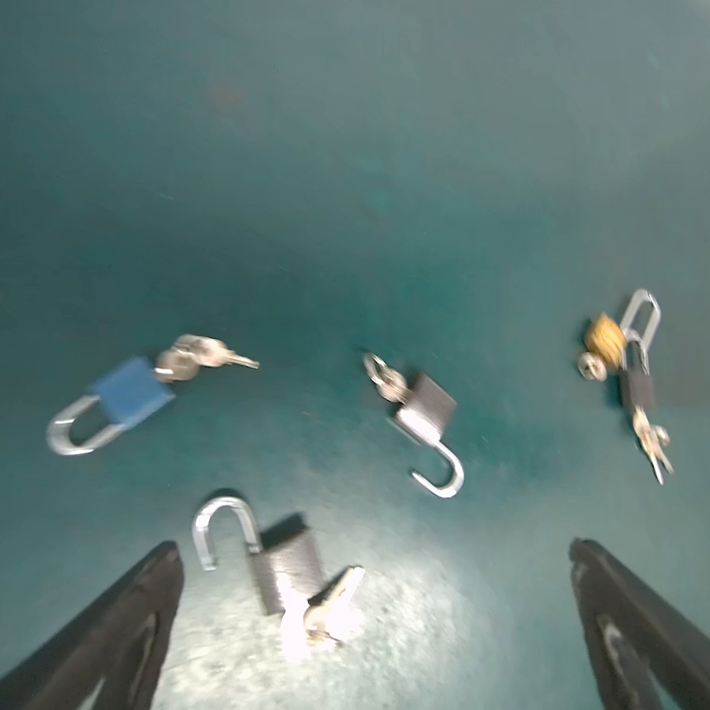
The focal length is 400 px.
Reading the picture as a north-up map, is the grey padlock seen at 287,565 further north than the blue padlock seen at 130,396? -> no
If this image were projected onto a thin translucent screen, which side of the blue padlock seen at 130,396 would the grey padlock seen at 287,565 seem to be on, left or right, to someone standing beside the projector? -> right
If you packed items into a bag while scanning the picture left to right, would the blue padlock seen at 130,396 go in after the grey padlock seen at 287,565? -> no
